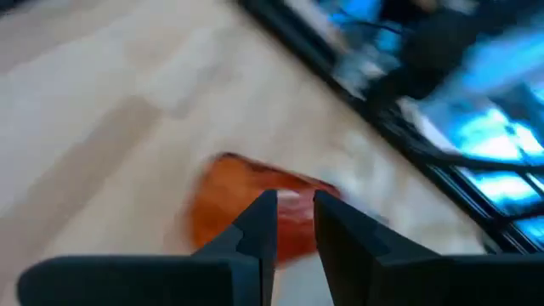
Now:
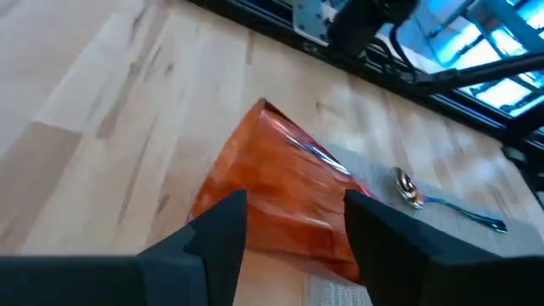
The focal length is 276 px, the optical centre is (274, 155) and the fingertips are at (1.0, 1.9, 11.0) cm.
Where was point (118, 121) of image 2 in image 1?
[189, 110]
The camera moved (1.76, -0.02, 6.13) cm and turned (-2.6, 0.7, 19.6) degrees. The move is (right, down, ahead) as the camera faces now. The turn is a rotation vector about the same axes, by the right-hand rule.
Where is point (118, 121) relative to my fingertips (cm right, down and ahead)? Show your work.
Same point in image 1: (189, 110)
Lens distortion: small
Without the rotation = (189, 110) rotated by (2.6, -0.7, -19.6) degrees = (172, 129)
Parallax in x = 172 - 118 = 54 px
Pixels from centre = 172 - 274 = -102 px
Depth = (focal length * move right - pixels from centre * move ahead) / parallax = (276 * 1.76 - (-102) * 6.13) / 54 = (485.76 - (-625.26)) / 54 = 1111.02 / 54 = 20.6 cm
Right of the camera = (x - centre x) * depth / focal length = (118 - 274) * 20.6 / 276 = -11.6 cm
Down from the camera = (y - centre y) * depth / focal length = (121 - 155) * 20.6 / 276 = -2.5 cm
From the fingertips = (right, down, depth) - fingertips = (-11.6, -2.5, 20.6) - (1.0, 1.9, 11.0) = (-12.6, -4.4, 9.6) cm
Would the fingertips close on that exact spot? no
